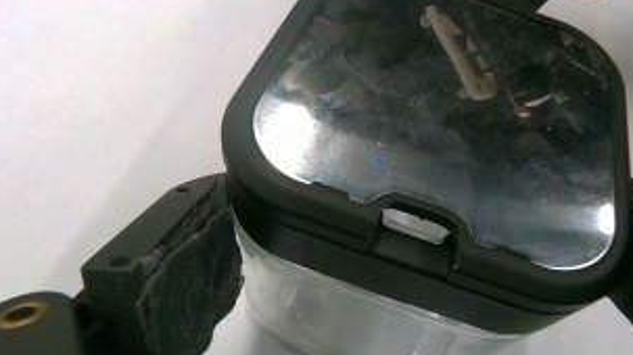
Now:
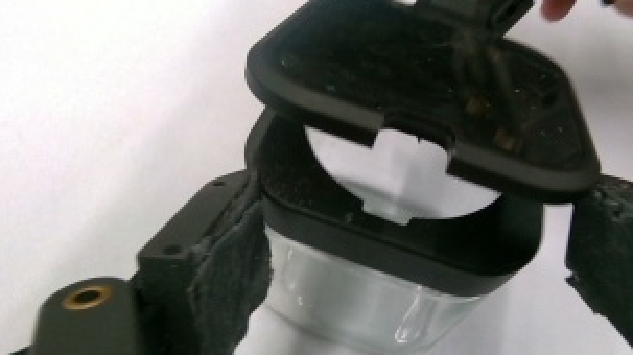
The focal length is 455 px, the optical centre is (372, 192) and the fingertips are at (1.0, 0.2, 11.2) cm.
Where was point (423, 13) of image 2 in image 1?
out of view
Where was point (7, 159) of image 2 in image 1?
out of view
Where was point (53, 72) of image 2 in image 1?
[16, 51]
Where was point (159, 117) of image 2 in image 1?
[140, 104]
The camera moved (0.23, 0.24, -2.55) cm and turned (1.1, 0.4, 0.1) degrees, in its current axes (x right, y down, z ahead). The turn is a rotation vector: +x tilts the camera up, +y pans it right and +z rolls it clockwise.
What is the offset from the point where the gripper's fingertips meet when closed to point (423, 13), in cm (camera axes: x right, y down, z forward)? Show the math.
Same point in image 1: out of view, so can't triangulate
Depth: about 14.1 cm
Right of the camera = (x - centre x) * depth / focal length = (423 - 372) * 14.1 / 455 = 1.6 cm
Down from the camera = (y - centre y) * depth / focal length = (13 - 192) * 14.1 / 455 = -5.5 cm
From the fingertips = (right, down, depth) - fingertips = (1.6, -5.5, 14.1) - (1.0, 0.2, 11.2) = (0.6, -5.7, 2.9) cm
Would the fingertips close on that exact spot? no
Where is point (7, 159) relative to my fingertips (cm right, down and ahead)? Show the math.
Same point in image 1: out of view, so can't triangulate
Depth: about 18.2 cm
Right of the camera: about -14.8 cm
Down from the camera: about -1.3 cm
From the fingertips = (right, down, depth) - fingertips = (-14.8, -1.3, 18.2) - (1.0, 0.2, 11.2) = (-15.8, -1.5, 7.0) cm
Would the fingertips close on that exact spot? no
